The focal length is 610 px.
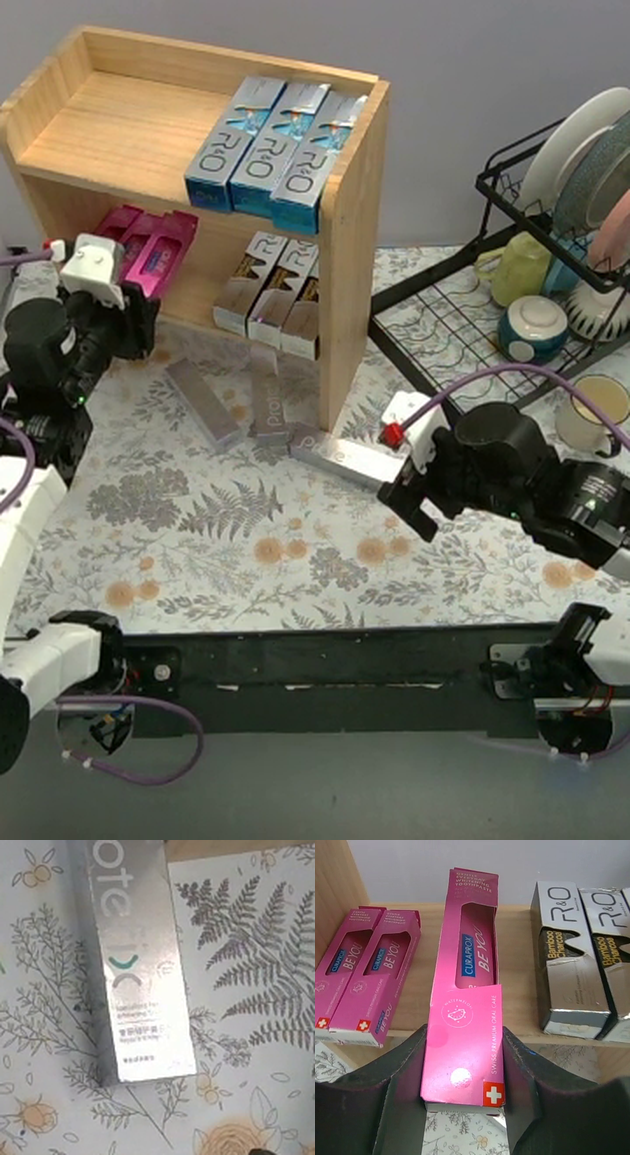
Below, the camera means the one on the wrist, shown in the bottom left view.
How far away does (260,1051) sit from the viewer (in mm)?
374

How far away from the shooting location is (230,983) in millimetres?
376

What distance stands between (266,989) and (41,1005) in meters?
0.137

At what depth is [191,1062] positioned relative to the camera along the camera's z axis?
0.318m

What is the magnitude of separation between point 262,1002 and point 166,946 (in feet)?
0.280

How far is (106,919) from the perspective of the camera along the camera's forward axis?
1.044ft

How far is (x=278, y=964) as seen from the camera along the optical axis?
389 millimetres

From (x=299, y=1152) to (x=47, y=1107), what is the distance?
15.6cm

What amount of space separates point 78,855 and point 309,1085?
0.630ft

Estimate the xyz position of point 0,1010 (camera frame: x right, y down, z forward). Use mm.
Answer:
(-86, 6, 329)

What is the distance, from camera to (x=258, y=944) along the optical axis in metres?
0.387

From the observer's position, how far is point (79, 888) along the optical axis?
34.0cm

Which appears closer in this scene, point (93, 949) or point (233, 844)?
point (93, 949)

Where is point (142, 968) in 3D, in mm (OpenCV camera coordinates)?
(-9, -15, 319)

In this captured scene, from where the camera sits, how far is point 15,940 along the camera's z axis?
339 mm

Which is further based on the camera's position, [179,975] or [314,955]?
[314,955]

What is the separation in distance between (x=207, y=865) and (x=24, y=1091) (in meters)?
0.175

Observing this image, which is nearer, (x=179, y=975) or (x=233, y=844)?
(x=179, y=975)

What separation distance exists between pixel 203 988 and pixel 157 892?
69 mm

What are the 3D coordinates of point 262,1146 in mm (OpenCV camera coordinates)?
(62, 88, 363)

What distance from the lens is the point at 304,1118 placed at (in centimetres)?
37.5
